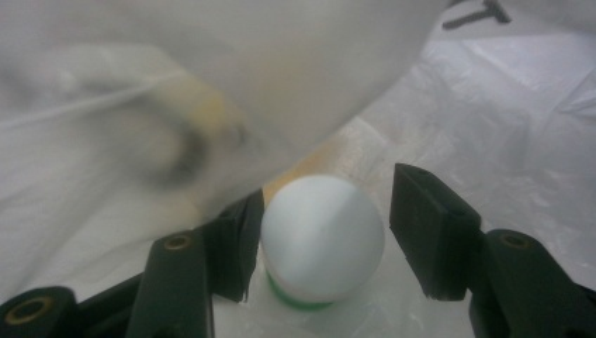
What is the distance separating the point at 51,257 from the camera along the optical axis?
12.2 centimetres

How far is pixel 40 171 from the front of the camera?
14.1 cm

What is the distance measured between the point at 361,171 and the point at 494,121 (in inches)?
4.17

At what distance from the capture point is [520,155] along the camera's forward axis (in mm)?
192

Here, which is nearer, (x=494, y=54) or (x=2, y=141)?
(x=2, y=141)

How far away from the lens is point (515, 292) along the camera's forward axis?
0.173 feet

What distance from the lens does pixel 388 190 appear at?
0.171 meters

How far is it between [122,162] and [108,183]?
0.48 inches

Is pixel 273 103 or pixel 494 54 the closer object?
pixel 273 103

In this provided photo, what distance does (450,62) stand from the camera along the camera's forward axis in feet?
0.765

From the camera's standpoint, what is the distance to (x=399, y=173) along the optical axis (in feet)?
0.305

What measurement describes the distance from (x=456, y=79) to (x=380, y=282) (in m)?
0.165

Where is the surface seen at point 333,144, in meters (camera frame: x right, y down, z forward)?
(0.021, -0.015, 0.182)

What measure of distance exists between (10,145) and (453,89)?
26.2 cm

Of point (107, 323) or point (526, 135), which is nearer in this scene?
point (107, 323)

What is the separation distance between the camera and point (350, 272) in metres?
0.070

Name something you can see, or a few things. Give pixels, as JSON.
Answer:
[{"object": "white ball", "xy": [322, 238]}]

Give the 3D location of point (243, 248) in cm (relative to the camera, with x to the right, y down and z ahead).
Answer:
(-1.3, 1.9, 7.5)
